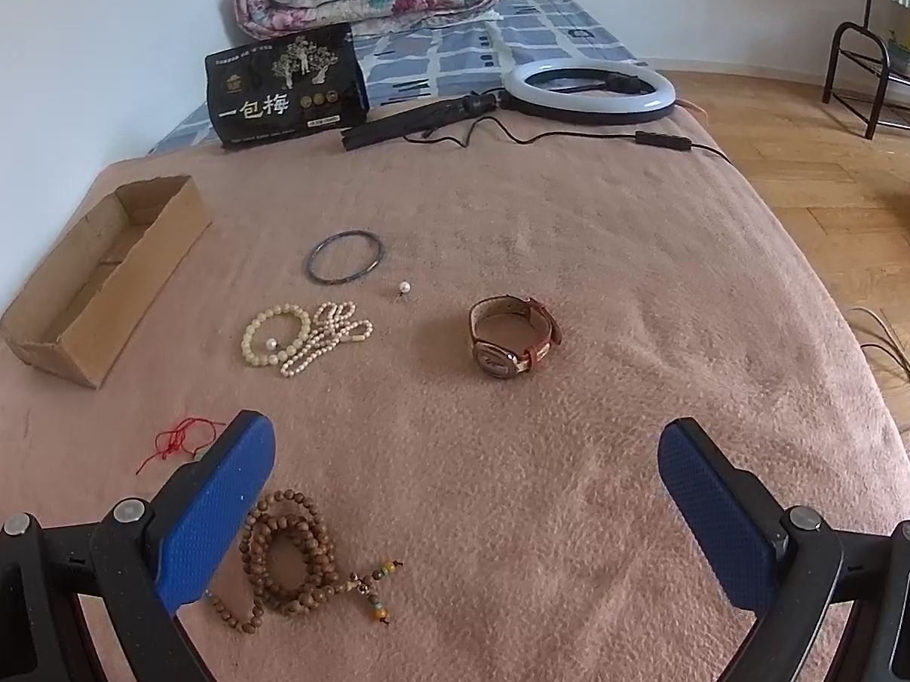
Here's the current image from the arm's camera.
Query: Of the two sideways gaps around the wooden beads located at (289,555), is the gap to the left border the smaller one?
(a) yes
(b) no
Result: a
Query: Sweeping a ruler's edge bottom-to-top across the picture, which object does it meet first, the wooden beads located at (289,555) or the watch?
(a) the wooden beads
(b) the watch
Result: a
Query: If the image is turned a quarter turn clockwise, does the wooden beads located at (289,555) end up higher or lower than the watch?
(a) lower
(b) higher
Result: b
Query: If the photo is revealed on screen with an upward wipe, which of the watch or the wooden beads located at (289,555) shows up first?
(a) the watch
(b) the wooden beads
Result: b
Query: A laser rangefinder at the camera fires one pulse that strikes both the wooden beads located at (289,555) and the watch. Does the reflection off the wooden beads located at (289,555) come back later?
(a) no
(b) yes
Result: a
